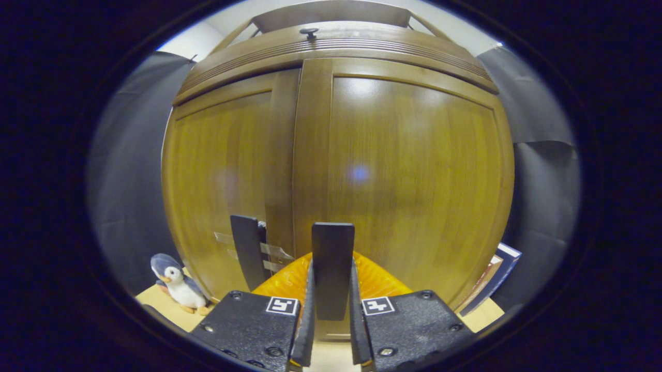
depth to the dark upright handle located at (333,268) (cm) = 11
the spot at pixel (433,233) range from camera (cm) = 15
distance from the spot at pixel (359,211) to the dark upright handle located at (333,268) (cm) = 6
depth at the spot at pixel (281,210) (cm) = 15
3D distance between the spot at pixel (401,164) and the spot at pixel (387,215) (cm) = 5
